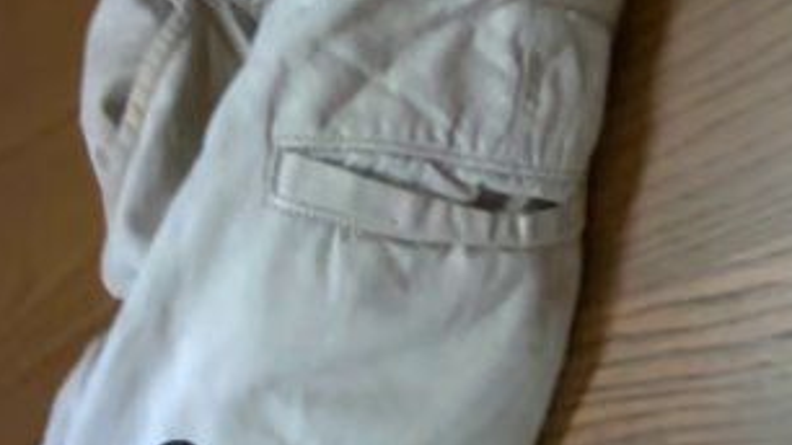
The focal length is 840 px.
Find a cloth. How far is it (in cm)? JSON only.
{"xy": [348, 42], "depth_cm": 24.0}
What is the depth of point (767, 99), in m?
0.31
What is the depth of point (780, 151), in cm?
30.2
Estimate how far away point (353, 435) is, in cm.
26.2
